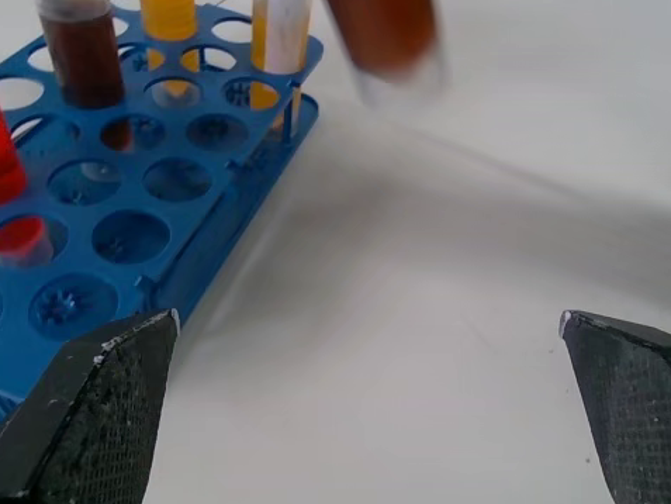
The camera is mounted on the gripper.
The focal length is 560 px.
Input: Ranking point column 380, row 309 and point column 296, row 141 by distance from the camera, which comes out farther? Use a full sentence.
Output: From the camera's viewpoint, the farther of point column 380, row 309 and point column 296, row 141 is point column 296, row 141.
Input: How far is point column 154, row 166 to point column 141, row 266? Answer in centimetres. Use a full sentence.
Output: The distance of point column 154, row 166 from point column 141, row 266 is about 5.8 centimetres.
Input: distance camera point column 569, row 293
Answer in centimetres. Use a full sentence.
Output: The estimated depth of point column 569, row 293 from the camera is 28.0 centimetres.
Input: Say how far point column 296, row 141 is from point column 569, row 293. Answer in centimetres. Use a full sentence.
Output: The segment joining point column 296, row 141 and point column 569, row 293 has a length of 16.8 centimetres.
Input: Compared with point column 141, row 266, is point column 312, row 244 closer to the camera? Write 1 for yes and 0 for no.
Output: 0
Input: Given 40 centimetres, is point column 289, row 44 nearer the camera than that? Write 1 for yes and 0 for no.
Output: 1
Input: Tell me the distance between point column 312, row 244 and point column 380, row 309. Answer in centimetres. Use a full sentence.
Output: As the crow flies, point column 312, row 244 to point column 380, row 309 is 4.9 centimetres.
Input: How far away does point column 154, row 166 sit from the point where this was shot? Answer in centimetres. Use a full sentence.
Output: Along the camera's viewing axis, point column 154, row 166 is 23.9 centimetres out.
